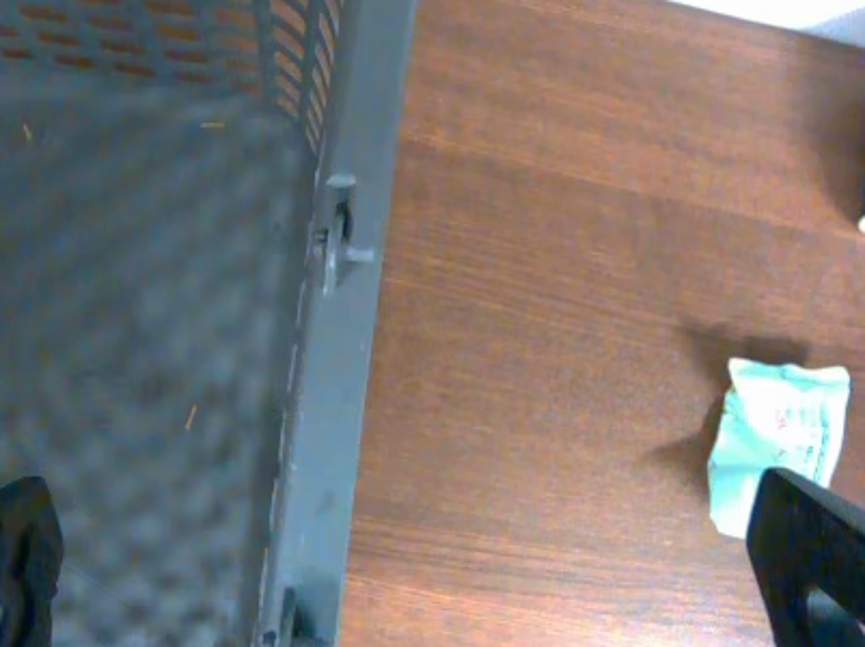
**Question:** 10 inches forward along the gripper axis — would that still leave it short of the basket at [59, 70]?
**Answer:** Yes.

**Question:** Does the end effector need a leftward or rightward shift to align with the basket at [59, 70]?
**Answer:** Left.

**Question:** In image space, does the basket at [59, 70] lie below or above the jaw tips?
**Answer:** Above.

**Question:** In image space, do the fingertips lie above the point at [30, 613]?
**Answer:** Yes.

